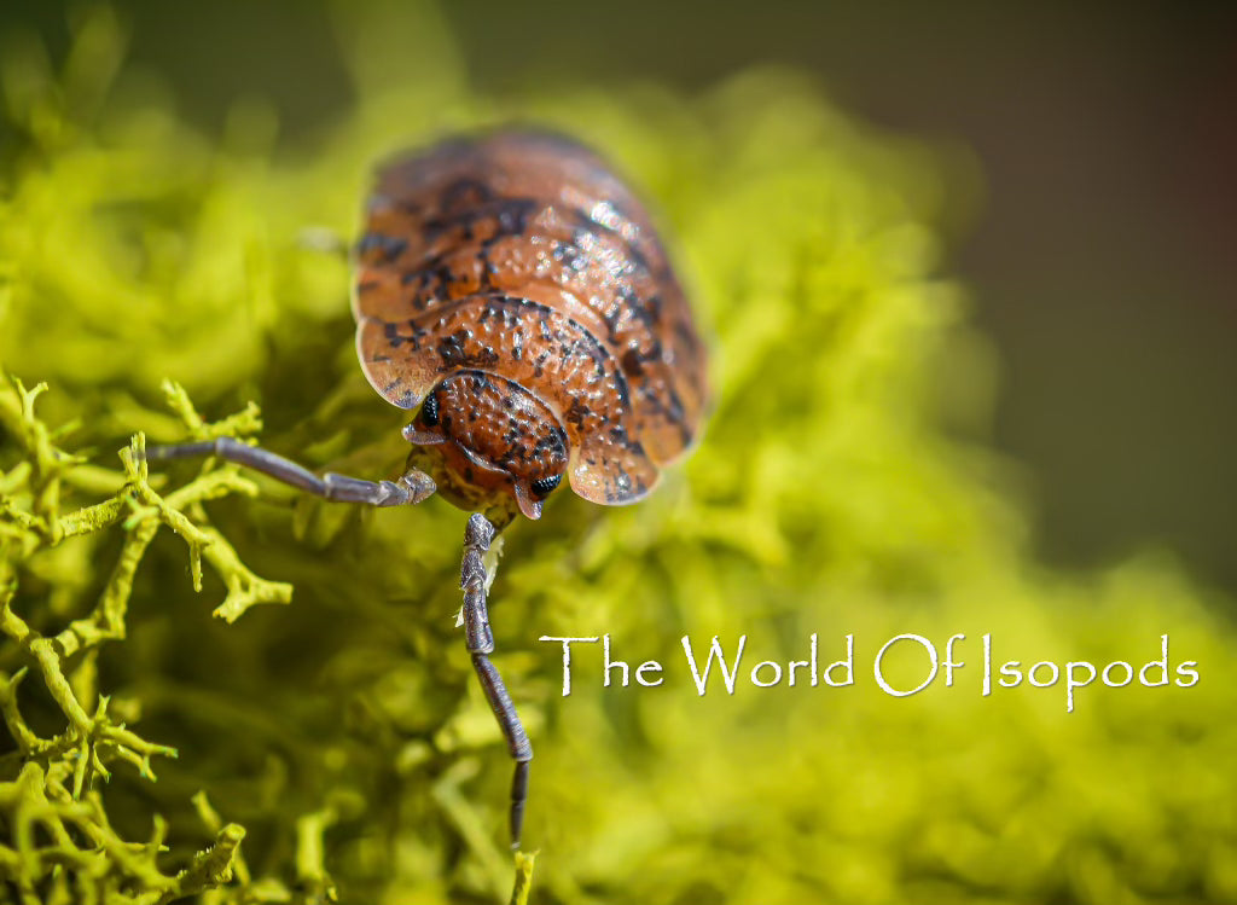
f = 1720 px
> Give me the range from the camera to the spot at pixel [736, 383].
4.0 centimetres
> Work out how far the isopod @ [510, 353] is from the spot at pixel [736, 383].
1.1 centimetres
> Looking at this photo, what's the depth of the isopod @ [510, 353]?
3.0 centimetres
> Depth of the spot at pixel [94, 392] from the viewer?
3.6 centimetres
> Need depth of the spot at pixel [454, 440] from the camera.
2.9 centimetres
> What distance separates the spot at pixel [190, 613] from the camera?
3.4 centimetres
